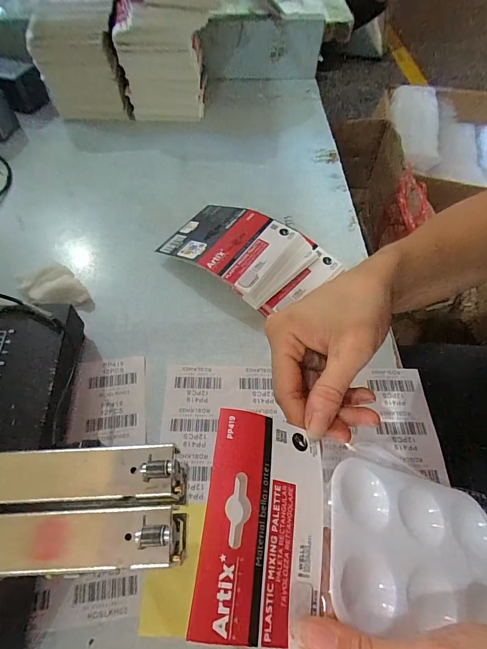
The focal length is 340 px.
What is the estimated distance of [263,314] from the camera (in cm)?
35.4

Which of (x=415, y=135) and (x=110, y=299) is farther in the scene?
(x=415, y=135)

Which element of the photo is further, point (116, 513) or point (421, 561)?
point (421, 561)

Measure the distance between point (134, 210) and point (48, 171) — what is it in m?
0.152

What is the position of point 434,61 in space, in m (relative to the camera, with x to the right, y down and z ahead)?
(1.161, -1.594, 2.221)

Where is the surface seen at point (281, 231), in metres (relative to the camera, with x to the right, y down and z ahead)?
(0.040, -0.100, 0.384)

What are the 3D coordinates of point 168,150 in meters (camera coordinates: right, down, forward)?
(-0.109, -0.248, 0.502)

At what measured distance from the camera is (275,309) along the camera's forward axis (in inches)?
13.72

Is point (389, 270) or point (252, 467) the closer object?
point (252, 467)

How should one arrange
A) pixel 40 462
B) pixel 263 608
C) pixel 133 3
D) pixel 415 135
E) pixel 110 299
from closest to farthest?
pixel 263 608
pixel 40 462
pixel 110 299
pixel 133 3
pixel 415 135

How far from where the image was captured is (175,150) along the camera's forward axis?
1.643 feet

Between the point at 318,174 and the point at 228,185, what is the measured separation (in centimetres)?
12.8

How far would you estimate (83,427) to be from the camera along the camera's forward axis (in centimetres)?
28.6

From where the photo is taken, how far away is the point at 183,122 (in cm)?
55.1

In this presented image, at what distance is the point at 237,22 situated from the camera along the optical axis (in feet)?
1.910

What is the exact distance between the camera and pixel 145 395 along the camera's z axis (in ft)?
1.011

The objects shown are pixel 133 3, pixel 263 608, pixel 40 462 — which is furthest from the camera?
pixel 133 3

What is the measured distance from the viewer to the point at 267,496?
0.169m

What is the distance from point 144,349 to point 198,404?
0.256 feet

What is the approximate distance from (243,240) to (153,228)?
0.412 ft

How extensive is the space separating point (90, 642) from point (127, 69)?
25.26 inches

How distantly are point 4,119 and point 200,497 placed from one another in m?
0.580

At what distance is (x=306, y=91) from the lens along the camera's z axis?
24.47 inches
